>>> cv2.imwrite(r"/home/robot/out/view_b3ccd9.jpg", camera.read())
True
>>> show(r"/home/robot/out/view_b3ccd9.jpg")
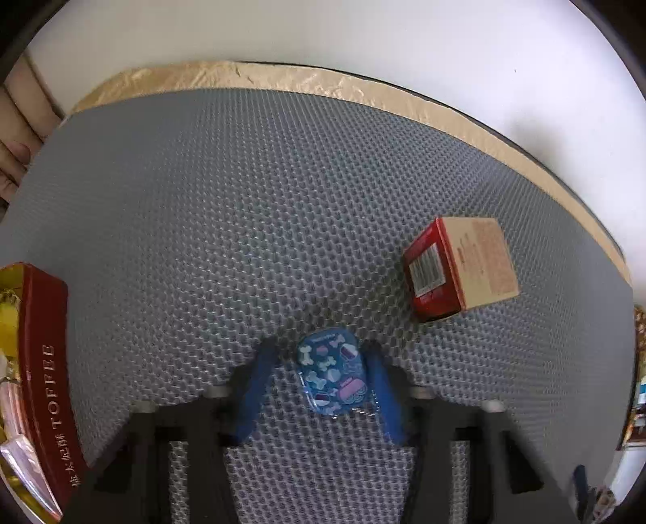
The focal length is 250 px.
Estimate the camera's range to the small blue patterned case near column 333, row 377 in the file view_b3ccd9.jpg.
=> about 0.103 metres
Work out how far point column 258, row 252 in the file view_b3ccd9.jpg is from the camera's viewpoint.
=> about 0.141 metres
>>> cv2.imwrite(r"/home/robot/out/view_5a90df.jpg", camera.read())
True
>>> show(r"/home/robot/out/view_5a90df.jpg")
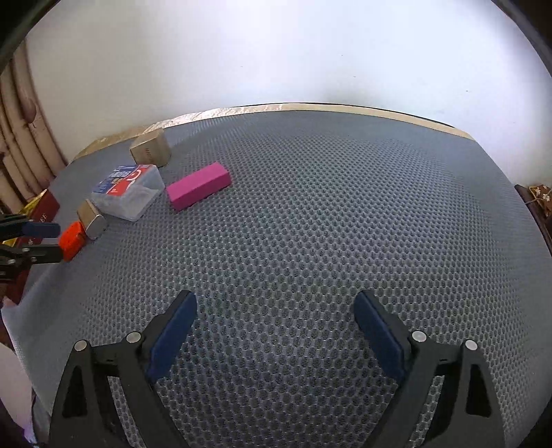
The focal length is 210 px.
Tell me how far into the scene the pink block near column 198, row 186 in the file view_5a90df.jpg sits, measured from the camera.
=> about 0.217 metres
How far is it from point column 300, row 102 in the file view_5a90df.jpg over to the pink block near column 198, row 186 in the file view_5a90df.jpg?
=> about 0.329 metres
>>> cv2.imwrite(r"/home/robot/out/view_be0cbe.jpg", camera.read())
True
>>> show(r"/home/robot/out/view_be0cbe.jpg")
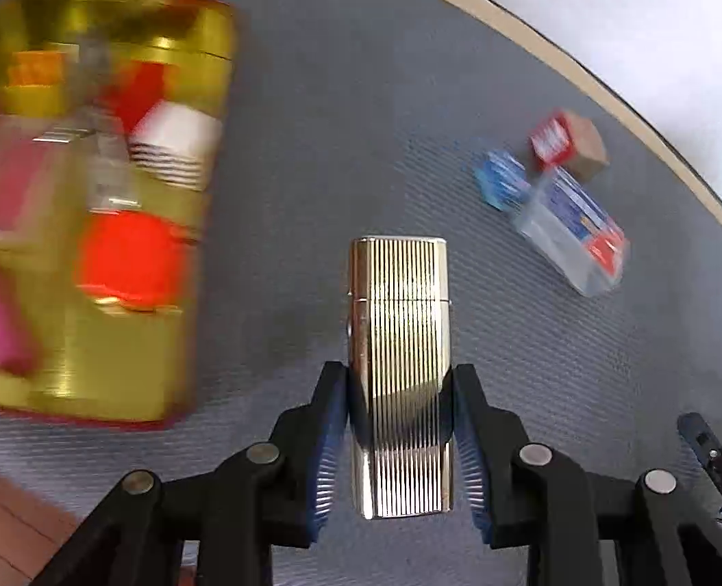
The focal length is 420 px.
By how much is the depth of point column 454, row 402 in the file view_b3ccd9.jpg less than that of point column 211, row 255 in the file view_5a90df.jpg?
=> 0.056 metres
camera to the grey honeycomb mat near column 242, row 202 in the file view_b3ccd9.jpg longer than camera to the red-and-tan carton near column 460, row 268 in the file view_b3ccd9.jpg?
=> yes
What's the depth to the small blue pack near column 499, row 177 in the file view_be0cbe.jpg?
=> about 0.288 metres
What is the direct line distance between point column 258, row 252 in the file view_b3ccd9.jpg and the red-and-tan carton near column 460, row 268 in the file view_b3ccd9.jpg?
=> about 0.109 metres
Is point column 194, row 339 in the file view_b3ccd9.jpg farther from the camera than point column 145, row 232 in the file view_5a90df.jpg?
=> no
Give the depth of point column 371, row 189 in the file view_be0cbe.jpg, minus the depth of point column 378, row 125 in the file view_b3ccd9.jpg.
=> 0.084 metres
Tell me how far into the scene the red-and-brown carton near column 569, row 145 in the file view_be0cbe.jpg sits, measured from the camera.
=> about 0.300 metres
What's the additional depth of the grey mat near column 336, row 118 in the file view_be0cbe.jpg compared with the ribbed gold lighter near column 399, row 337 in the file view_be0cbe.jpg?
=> about 0.159 metres
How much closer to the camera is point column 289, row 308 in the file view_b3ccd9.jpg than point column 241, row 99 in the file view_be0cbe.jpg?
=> 0.121 metres
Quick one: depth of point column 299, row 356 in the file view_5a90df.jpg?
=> about 0.120 metres
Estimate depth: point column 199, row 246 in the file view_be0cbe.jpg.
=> about 0.218 metres
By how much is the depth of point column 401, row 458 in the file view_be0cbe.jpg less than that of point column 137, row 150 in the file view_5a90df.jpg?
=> 0.153 metres
